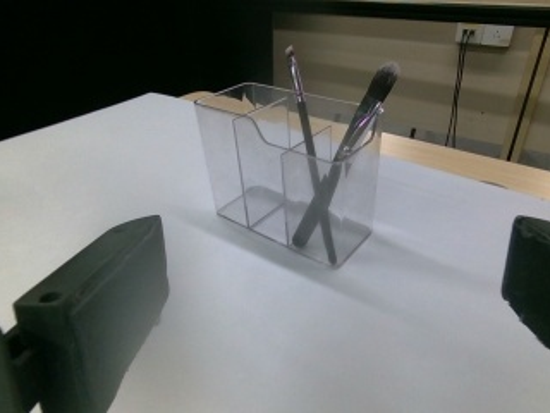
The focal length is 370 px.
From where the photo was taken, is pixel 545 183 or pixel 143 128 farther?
pixel 143 128

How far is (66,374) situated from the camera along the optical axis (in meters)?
0.061

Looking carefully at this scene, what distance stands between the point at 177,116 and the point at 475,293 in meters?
0.448

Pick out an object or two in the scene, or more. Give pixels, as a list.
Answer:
- clear plastic organiser (289, 167)

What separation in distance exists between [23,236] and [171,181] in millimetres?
131

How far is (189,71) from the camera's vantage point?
112.5 centimetres

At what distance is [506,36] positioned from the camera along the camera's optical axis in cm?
113.4

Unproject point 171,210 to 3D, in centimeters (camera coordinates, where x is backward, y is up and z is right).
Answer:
(-34.2, -0.4, -9.2)

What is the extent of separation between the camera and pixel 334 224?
24.2 cm

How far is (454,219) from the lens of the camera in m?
0.297

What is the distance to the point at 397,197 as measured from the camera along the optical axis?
13.02 inches

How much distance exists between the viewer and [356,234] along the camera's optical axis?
0.268 metres

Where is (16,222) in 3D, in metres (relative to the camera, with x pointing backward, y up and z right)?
(-0.344, -0.014, -0.227)

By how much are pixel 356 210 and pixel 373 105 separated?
0.070 meters

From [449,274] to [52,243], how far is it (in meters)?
0.307

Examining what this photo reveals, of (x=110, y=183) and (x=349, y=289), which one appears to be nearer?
(x=349, y=289)

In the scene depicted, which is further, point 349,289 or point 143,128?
point 143,128

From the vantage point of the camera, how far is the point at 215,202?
0.323m
